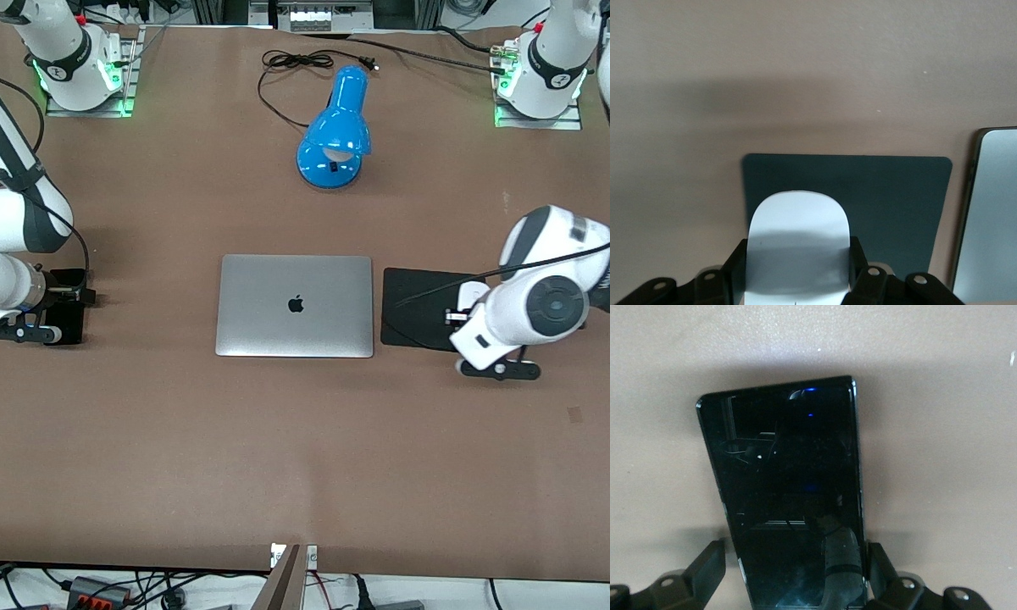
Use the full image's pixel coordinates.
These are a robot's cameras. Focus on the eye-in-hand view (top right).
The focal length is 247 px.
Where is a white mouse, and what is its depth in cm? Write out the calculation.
Pixel: (797, 236)
Edges: (746, 247), (849, 247)
Size in the image = 849 - 746 = 103 px
Real size ≈ 5.7 cm
Depth = focal length · real size / size in the image = 247 · 5.7 / 103 = 13.7 cm
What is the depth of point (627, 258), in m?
0.276
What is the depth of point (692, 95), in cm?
21.6
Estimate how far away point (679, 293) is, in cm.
10.8
